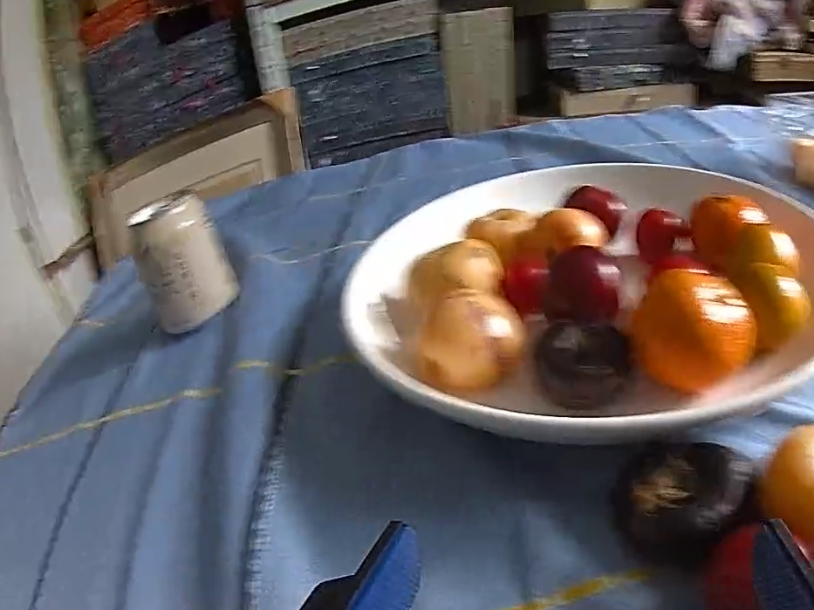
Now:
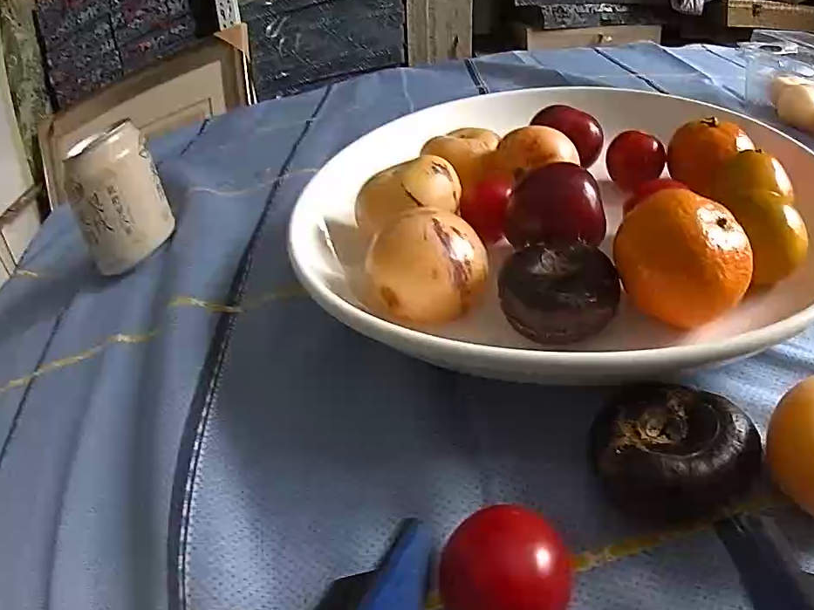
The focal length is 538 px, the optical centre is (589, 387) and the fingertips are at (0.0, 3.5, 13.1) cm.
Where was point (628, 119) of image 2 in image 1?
[651, 194]
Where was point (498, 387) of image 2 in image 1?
[529, 446]
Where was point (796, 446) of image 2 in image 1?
[784, 487]
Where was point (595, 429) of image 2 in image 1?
[615, 484]
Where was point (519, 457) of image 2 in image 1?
[549, 509]
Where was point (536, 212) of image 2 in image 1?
[563, 292]
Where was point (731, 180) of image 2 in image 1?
[739, 253]
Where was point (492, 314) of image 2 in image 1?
[525, 382]
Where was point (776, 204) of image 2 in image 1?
[774, 277]
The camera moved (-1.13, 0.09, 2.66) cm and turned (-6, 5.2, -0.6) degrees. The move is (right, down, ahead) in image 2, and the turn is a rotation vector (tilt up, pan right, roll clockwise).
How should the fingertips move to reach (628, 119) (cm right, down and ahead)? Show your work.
Match in image 1: (651, 194)
Lens distortion: large, but it mostly cancels out here
With the camera's turn undone = (651, 194) rotated by (6, -5.2, 0.6) degrees = (606, 130)
Shift in x = 606 − 628 = -22 px
Pixels from centre = 606 − 589 = 17 px
Depth = (focal length × move right − pixels from centre × move ahead) / shift = (538 × (-1.13) − 17 × 2.66) / (-22) = (-607.94 − 45.22) / (-22) = -653.16 / (-22) = 29.7 cm
Right of the camera ≈ 2.4 cm
Down from the camera ≈ -16.3 cm
From the fingertips = (right, down, depth) − fingertips = (2.4, -16.3, 29.7) − (0.0, 3.5, 13.1) = (2.4, -19.8, 16.6) cm
Is that point where the fingertips would close? no
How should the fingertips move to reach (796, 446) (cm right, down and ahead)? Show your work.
Match in image 1: (784, 487)
Lens distortion: small
With the camera's turn undone = (784, 487) rotated by (6, -5.2, 0.6) degrees = (727, 429)
Shift in x = 727 − 796 = -69 px
Pixels from centre = 727 − 589 = 138 px
Depth = (focal length × move right − pixels from centre × move ahead) / shift = (538 × (-1.13) − 138 × 2.66) / (-69) = (-607.94 − 367.08) / (-69) = -975.02 / (-69) = 14.1 cm
Right of the camera ≈ 5.7 cm
Down from the camera ≈ 1.6 cm
From the fingertips = (right, down, depth) − fingertips = (5.7, 1.6, 14.1) − (0.0, 3.5, 13.1) = (5.7, -1.9, 1.0) cm
Is that point where the fingertips would close? no
